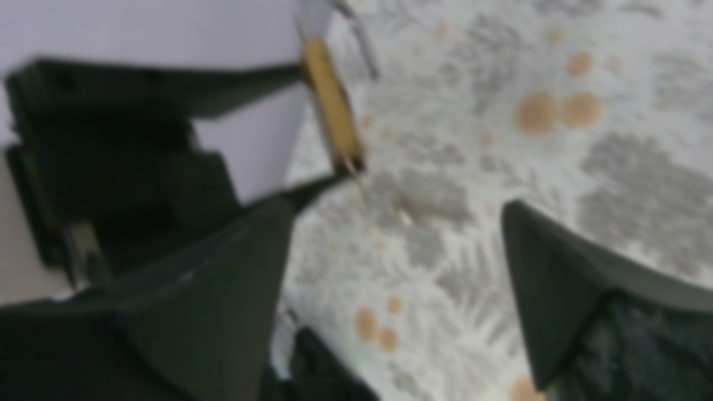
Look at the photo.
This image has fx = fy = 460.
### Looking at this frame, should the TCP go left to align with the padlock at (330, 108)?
yes

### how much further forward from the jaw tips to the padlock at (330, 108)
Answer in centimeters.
5.4 cm

